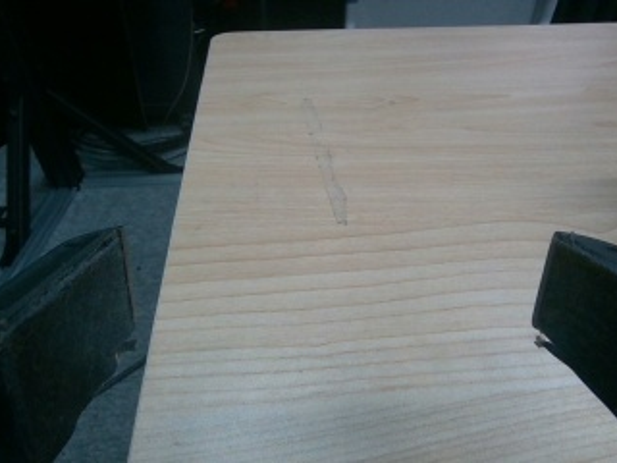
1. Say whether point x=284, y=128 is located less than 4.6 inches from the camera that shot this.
no
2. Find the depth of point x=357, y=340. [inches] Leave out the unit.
6.2
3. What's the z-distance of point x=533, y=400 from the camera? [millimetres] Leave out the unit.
143
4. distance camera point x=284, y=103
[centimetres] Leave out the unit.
30.9
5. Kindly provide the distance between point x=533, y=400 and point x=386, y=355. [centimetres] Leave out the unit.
5.0
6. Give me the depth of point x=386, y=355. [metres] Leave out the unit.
0.154
